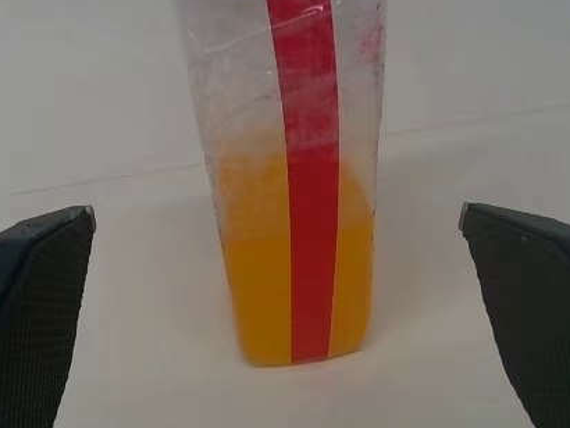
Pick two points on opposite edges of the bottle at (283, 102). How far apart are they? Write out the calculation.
True size ≈ 4.6 cm
Edge pixels: (193, 102), (380, 102)
Size in pixels = 380 − 193 = 187 px
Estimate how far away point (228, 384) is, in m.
0.163
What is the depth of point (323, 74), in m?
0.123
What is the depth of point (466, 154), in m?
0.236
